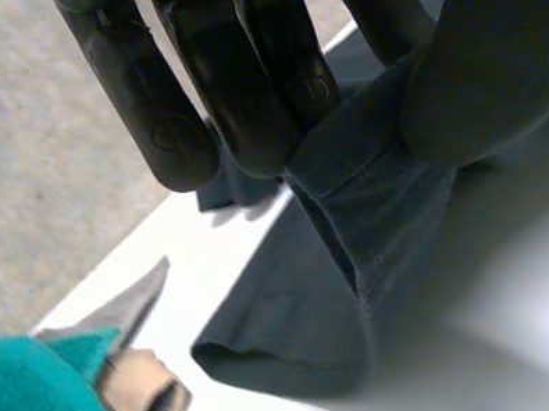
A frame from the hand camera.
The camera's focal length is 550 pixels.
Relative to the camera, the spot at pixel x=97, y=267 sits at a depth of 645 mm.
Relative to the camera, the spot at pixel x=179, y=278 sits at a depth of 440 mm.
Relative to the camera, the spot at pixel x=467, y=360 sits at a depth of 200 mm.
Relative to the camera, the spot at pixel x=544, y=242 sits at a depth of 213 mm.
Relative to the camera, the spot at pixel x=28, y=388 sits at a depth of 278 mm.
Relative to the camera, the spot at pixel x=382, y=343 sits at a depth of 235 mm.
Relative to the camera, the spot at pixel x=141, y=386 sits at a depth of 298 mm.
